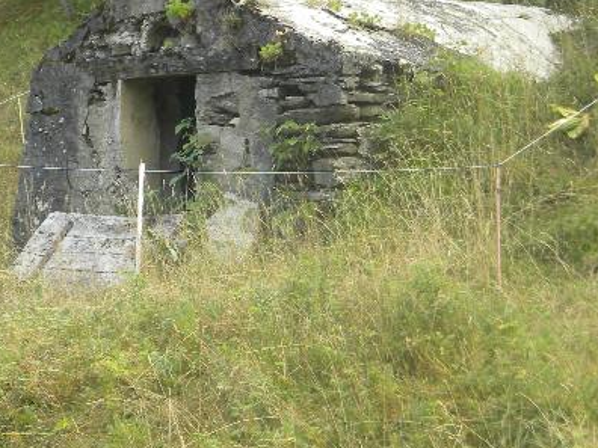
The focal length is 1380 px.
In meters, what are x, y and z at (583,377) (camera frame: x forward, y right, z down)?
(5.82, 1.19, 0.64)

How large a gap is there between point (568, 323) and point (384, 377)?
105 centimetres

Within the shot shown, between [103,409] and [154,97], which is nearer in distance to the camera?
[103,409]

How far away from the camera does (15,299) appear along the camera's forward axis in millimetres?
7299

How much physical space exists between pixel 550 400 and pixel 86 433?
1963 millimetres

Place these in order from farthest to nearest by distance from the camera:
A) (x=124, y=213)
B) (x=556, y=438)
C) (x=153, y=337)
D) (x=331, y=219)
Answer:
(x=124, y=213) > (x=331, y=219) > (x=153, y=337) > (x=556, y=438)

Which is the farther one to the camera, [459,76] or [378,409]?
[459,76]

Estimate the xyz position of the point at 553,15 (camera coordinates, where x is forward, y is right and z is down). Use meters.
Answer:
(11.36, 2.11, -1.72)

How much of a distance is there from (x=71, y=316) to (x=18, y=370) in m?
0.58

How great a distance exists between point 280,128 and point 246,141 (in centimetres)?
41

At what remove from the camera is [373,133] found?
876cm

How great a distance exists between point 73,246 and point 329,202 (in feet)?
6.77

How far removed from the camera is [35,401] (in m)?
6.19

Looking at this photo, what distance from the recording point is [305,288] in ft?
21.5

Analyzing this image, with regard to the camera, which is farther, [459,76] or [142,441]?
[459,76]

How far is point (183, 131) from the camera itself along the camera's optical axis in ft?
34.5

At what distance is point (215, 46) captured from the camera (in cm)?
933

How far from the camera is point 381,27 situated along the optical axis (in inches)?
372

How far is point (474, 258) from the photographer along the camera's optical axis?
23.6 ft

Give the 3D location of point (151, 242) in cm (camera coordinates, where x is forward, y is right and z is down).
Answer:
(864, -92, 11)

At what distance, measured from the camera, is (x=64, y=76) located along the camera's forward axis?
10.4m

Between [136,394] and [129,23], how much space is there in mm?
4476

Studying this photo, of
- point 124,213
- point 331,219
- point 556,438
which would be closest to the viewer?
point 556,438
